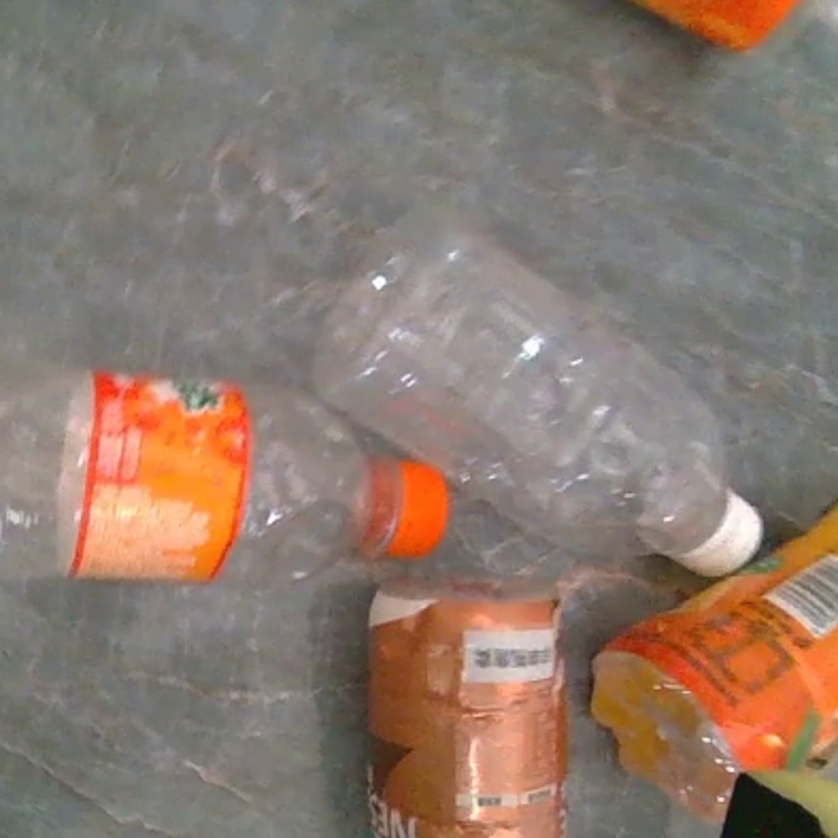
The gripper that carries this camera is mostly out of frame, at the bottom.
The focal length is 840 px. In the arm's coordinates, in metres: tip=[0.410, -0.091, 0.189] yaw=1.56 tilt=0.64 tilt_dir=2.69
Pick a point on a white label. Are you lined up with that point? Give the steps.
White label: pixel (500, 656)
Going straight down, the gripper lands at: (148, 685)
Offset right in the picture: about 0.085 m
Offset up in the picture: about 0.010 m
Picture right, in the arm's axes = (cos(yaw), sin(yaw)) = (cos(1.56), sin(1.56)) = (0.011, 1.000)
Picture up, in the arm's axes = (-sin(yaw), cos(yaw)) = (-1.000, 0.011)
Move = offset right * picture right + offset up * picture up = 0.085 * (0.011, 1.000) + 0.010 * (-1.000, 0.011) = (-0.009, 0.085) m
Goal = tip + move = (0.410, -0.091) + (-0.009, 0.085) = (0.401, -0.006) m
Length of the move = sqrt((-0.009)^2 + 0.085^2) = 0.085 m
Lined up (within 0.02 m)? 0.085 >= 0.02, so no
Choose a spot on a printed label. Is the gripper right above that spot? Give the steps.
Printed label: pixel (169, 441)
Going straight down, the gripper lands at: (148, 685)
Offset right in the picture: about -0.001 m
Offset up in the picture: about 0.065 m
Picture right, in the arm's axes = (cos(yaw), sin(yaw)) = (cos(1.56), sin(1.56)) = (0.011, 1.000)
Picture up, in the arm's axes = (-sin(yaw), cos(yaw)) = (-1.000, 0.011)
Move = offset right * picture right + offset up * picture up = -0.001 * (0.011, 1.000) + 0.065 * (-1.000, 0.011) = (-0.065, 0.000) m
Goal = tip + move = (0.410, -0.091) + (-0.065, 0.000) = (0.345, -0.091) m
Length of the move = sqrt((-0.065)^2 + 0.000^2) = 0.065 m
Lined up (within 0.02 m)? 0.065 >= 0.02, so no
